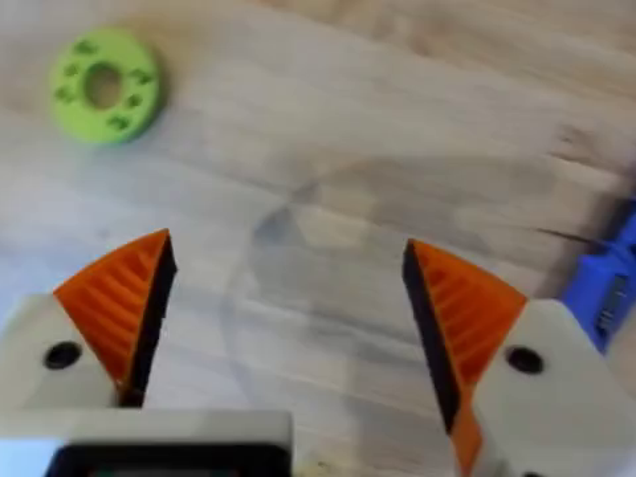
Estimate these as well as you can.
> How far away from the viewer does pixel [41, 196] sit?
40.5 cm, roughly.
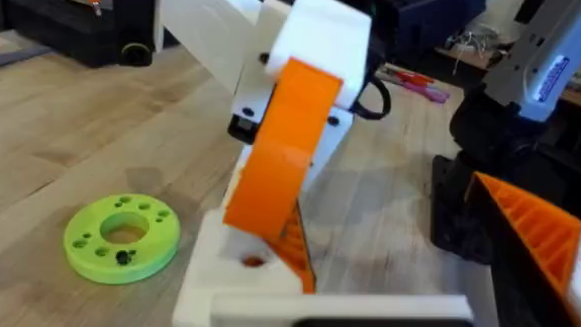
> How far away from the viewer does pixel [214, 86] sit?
60.9 cm, roughly.
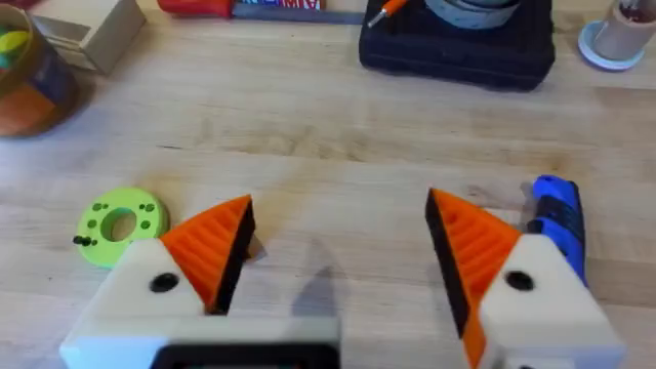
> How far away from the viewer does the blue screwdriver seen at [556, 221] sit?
37.6 cm, roughly.
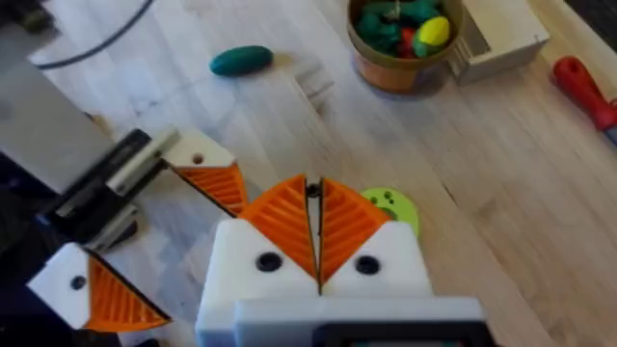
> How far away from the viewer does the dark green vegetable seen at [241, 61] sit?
49.9 cm, roughly.
